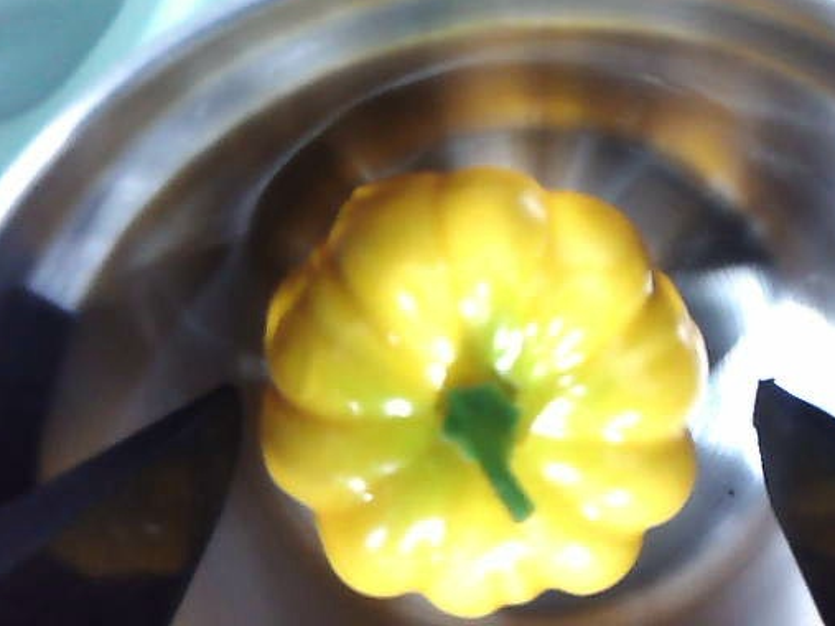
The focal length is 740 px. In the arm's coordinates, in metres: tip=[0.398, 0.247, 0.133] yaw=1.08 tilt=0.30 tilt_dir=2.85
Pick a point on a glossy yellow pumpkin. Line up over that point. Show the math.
Glossy yellow pumpkin: pixel (481, 476)
Where the gripper would land: (503, 406)
Error right in the image: about -0.002 m
Error up in the image: about -0.008 m
Image right, in the arm's axes = (cos(yaw), sin(yaw)) = (cos(1.08), sin(1.08)) = (0.471, 0.882)
Image up, in the arm's axes = (-sin(yaw), cos(yaw)) = (-0.882, 0.471)
Move = error right * image right + error up * image up = -0.002 * (0.471, 0.882) + (-0.008) * (-0.882, 0.471) = (0.006, -0.006) m
Goal = tip + move = (0.398, 0.247) + (0.006, -0.006) = (0.404, 0.241) m
Length of the move = sqrt(0.006^2 + (-0.006)^2) = 0.008 m
Lined up already (within 0.02 m)? 0.008 < 0.02, so yes
